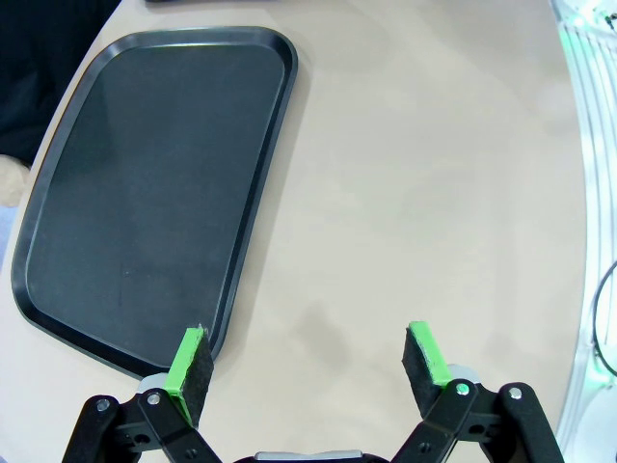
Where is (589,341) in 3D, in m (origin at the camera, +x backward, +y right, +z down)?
(-0.347, 0.382, 0.140)

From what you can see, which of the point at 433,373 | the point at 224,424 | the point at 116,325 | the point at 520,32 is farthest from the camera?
the point at 520,32

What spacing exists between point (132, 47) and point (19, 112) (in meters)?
0.190

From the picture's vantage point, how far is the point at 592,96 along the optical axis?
0.428m

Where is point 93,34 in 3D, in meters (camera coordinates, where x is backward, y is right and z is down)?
(-0.382, -0.316, -0.300)

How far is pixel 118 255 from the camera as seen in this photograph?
285mm

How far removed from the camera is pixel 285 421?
24.5 cm

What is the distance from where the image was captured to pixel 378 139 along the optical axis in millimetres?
287

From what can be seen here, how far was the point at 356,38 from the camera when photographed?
314 millimetres

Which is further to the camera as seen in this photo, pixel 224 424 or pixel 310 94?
pixel 310 94

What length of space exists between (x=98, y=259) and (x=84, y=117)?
0.175 m

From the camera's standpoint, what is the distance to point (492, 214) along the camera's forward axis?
26.4 cm

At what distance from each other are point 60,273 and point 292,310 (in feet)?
0.783

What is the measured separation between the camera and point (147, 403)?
91 millimetres

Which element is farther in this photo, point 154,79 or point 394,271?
point 154,79

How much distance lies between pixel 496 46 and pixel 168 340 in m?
0.434

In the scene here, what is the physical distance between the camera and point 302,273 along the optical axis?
26.9 centimetres

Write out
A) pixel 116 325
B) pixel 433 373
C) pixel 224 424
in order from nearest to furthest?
pixel 433 373 → pixel 224 424 → pixel 116 325

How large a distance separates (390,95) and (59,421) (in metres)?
0.462

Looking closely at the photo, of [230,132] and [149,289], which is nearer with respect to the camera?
[149,289]

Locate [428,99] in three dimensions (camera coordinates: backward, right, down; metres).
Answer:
(-0.291, 0.112, -0.127)

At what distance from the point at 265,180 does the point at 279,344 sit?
130mm

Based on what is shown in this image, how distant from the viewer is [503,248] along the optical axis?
25.7cm
